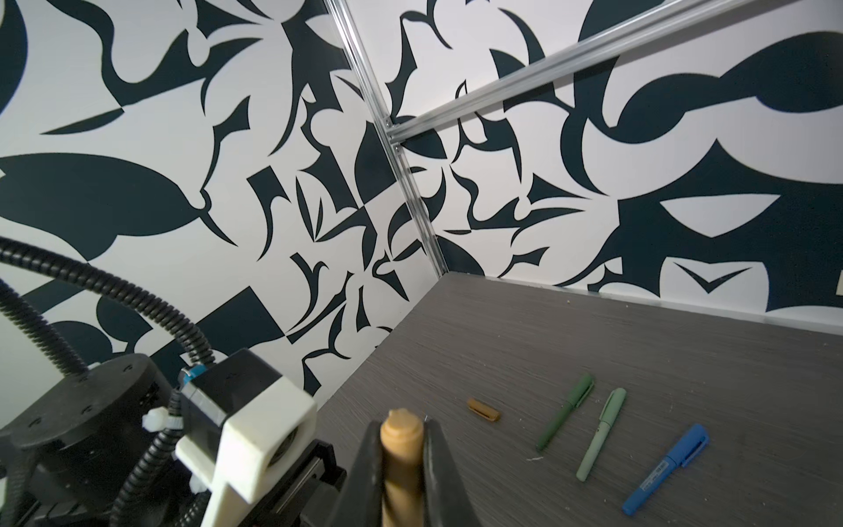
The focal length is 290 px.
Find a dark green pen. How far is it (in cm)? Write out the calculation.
Location: (578, 394)
Opposite edges: (536, 447), (592, 376)
Size in pixels = √((592 − 536)² + (447 − 376)²) = 90 px
Physical size ≈ 13.5 cm
Depth = focal length × physical size / size in pixels = 290 × 13.5 / 90 = 43.5 cm
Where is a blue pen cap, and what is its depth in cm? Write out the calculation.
Location: (692, 443)
Opposite edges: (674, 462), (705, 429)
Size in pixels = √((705 − 674)² + (462 − 429)²) = 45 px
Physical size ≈ 5.4 cm
Depth = focal length × physical size / size in pixels = 290 × 5.4 / 45 = 34.8 cm
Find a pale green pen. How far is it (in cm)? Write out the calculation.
Location: (613, 405)
Opposite edges: (579, 479), (621, 387)
Size in pixels = √((621 − 579)² + (479 − 387)²) = 101 px
Physical size ≈ 13.5 cm
Depth = focal length × physical size / size in pixels = 290 × 13.5 / 101 = 38.8 cm
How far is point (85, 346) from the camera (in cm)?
47.5
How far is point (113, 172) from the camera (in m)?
0.479
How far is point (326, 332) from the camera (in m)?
0.738
